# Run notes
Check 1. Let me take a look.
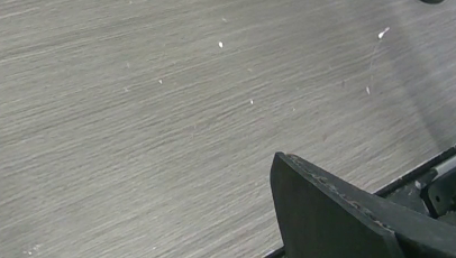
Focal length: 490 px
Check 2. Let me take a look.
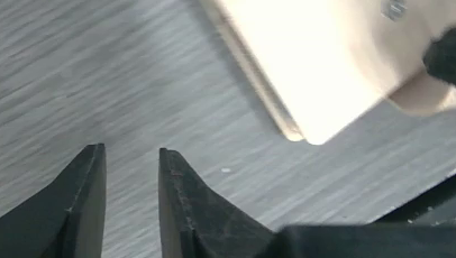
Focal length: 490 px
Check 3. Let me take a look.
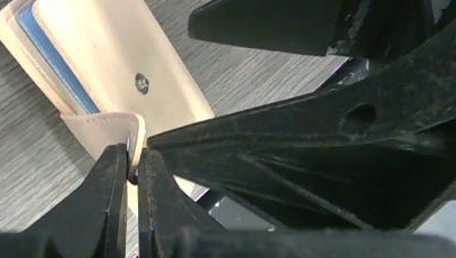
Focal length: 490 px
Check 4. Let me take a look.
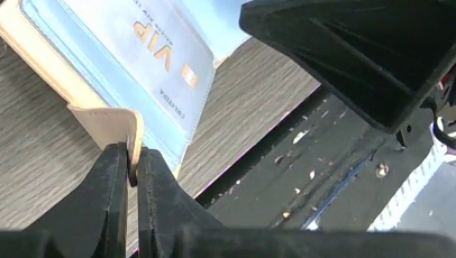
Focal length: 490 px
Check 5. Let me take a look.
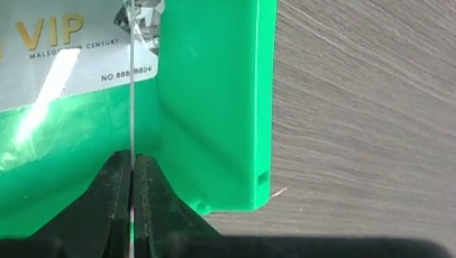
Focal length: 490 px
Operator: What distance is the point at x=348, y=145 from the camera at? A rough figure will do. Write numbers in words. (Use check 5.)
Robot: Sixteen inches
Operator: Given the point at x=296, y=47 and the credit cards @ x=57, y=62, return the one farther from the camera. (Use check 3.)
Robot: The point at x=296, y=47
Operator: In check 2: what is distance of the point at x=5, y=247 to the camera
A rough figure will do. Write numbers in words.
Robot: Three inches
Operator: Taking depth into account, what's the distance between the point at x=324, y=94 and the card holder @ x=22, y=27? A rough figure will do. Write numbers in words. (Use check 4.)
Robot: Nine inches
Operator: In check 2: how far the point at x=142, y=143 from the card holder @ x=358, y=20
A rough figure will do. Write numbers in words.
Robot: Four inches
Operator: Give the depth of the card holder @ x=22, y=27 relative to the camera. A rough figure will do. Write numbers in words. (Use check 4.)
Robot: Six inches
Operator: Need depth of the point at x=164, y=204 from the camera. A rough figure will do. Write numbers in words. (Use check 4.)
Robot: Four inches
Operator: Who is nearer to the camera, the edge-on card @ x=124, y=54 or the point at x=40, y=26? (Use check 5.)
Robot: The point at x=40, y=26
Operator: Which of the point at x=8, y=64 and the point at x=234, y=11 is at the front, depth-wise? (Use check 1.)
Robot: The point at x=8, y=64
